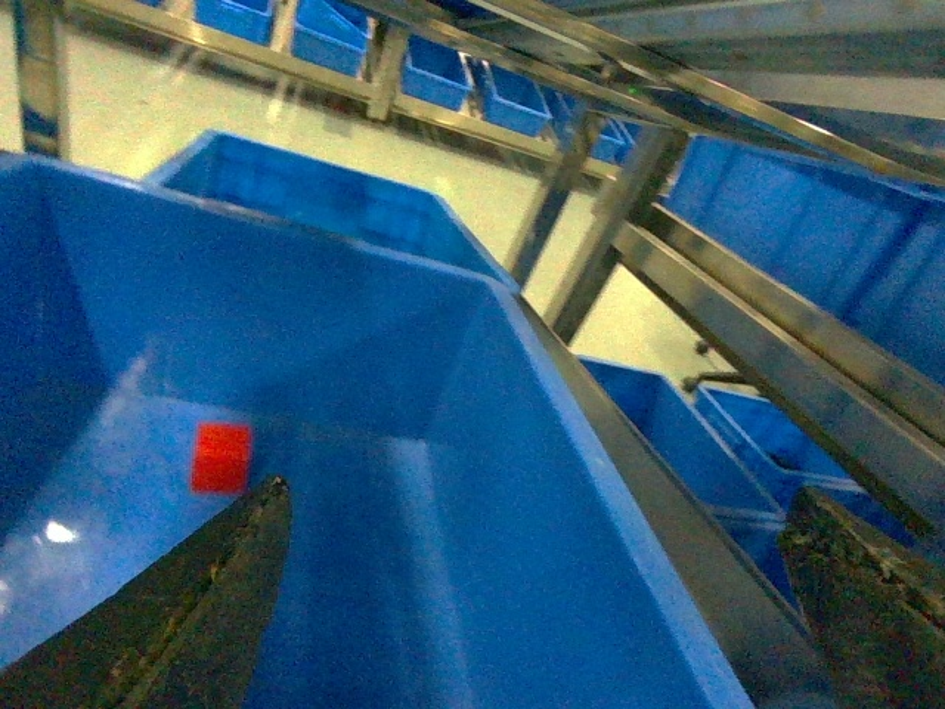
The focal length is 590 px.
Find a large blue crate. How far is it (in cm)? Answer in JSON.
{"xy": [228, 169], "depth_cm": 77.4}
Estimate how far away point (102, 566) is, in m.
0.35
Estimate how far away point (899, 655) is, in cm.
7.3
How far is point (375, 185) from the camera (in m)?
0.86
